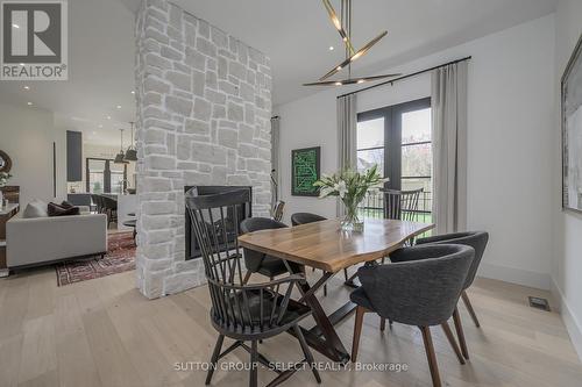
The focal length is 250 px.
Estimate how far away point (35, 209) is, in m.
3.526
